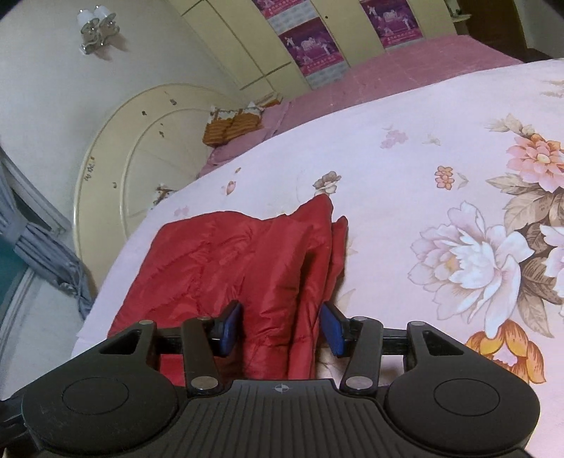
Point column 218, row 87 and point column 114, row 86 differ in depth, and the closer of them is point column 114, row 86.
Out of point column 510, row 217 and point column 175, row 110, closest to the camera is point column 510, row 217.
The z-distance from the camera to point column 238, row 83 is 205 centimetres.
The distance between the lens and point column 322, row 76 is 193 centimetres.
